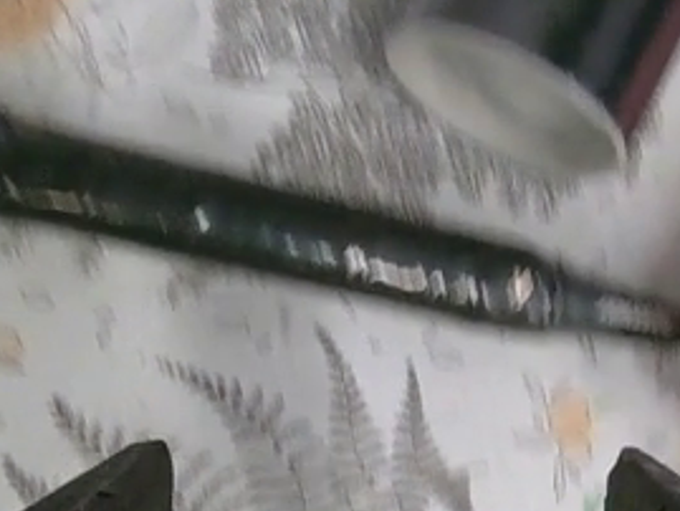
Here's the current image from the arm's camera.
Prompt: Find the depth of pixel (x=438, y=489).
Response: 27.3 centimetres

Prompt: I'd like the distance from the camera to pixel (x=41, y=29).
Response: 26.7 centimetres

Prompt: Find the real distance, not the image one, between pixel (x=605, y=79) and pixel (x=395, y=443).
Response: 11.3 centimetres

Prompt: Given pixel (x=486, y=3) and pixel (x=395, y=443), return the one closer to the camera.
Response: pixel (x=486, y=3)

